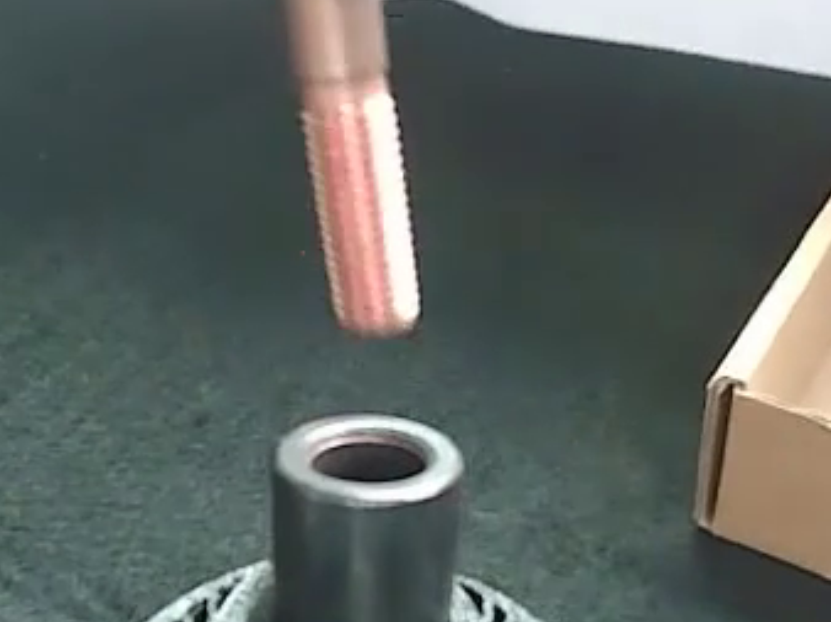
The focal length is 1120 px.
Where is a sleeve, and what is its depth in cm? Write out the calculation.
Position in the image: (367, 593)
Edge pixels: (275, 597), (449, 608)
Span in the image = sqrt((449 - 275)^2 + (608 - 597)^2) = 174 px
Real span ≈ 1.8 cm
Distance = focal length * real span / span in the image = 1120 * 1.8 / 174 = 11.6 cm
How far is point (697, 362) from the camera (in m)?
0.289
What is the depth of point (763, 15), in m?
0.401
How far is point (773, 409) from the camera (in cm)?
20.5
